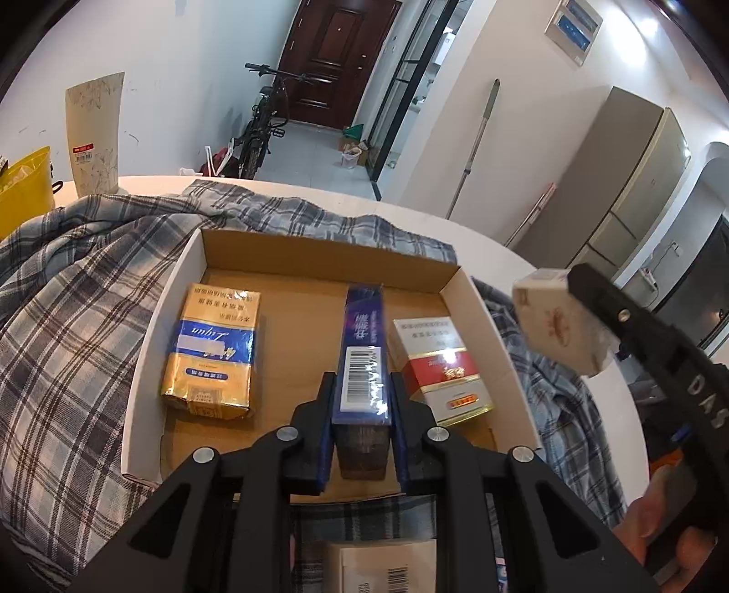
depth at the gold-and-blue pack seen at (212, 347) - 0.15m
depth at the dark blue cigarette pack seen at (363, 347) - 0.11m
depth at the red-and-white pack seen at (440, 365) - 0.19m
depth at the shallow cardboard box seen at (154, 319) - 0.12m
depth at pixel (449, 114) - 1.08m
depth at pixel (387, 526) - 0.13m
